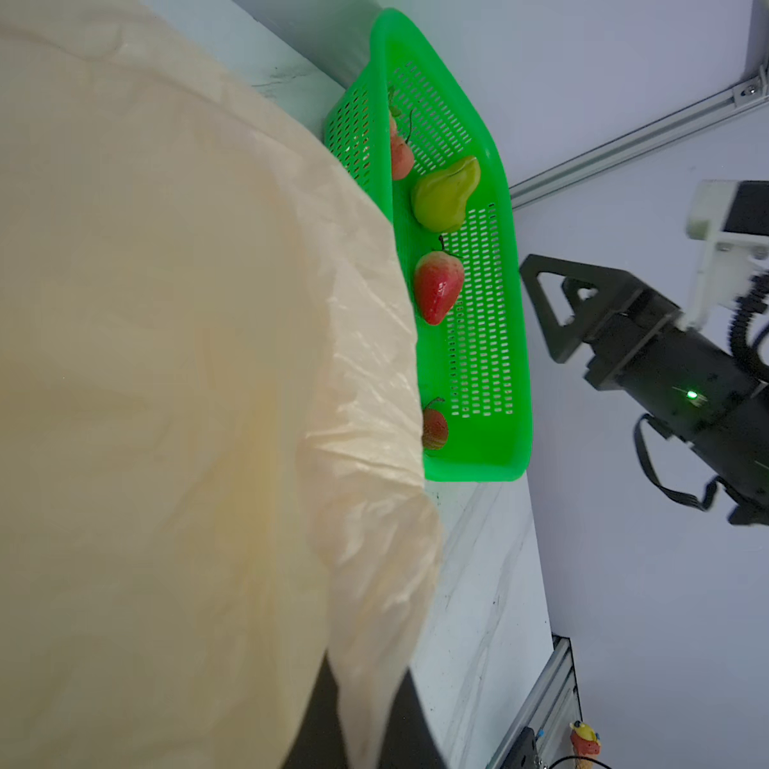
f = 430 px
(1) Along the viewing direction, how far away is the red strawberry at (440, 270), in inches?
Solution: 18.5
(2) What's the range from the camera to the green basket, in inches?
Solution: 20.4
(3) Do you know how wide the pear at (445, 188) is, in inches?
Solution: 3.0
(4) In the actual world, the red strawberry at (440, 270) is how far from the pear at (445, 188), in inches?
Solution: 3.7
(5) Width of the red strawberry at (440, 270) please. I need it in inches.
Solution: 2.2
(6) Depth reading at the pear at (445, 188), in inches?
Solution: 19.2
